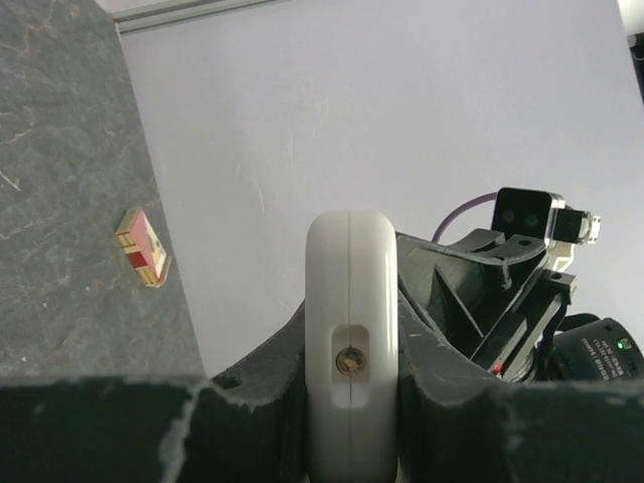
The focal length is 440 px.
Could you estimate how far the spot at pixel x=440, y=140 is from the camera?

31.4 inches

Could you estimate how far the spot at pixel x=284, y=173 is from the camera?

31.9 inches

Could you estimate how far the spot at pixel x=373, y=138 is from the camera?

31.6 inches

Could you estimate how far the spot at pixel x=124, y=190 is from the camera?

25.5 inches

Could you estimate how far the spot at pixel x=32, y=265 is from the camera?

16.7 inches

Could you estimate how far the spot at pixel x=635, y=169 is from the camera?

30.8 inches

